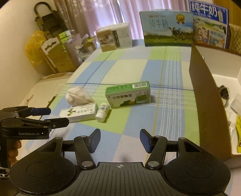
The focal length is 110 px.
Whats the length of the green box near x=129, y=94
11.5 cm
Tell me the width of the small white bottle near x=102, y=111 in the real world.
2.7 cm
Say the depth of the green box near x=129, y=94.
28.1 cm
What does the small white bottle near x=102, y=111 measure lengthwise?
5.2 cm
